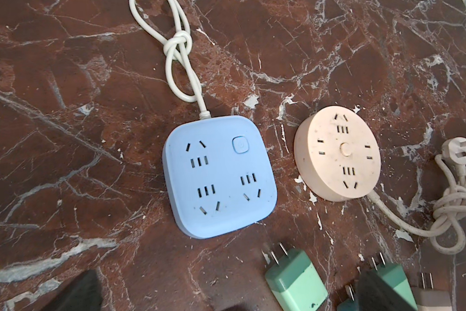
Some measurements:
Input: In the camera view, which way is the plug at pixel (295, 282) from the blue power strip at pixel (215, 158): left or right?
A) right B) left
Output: A
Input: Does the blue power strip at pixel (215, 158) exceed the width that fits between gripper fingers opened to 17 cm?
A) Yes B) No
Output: B
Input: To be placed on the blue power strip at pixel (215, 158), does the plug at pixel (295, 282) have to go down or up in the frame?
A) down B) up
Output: B
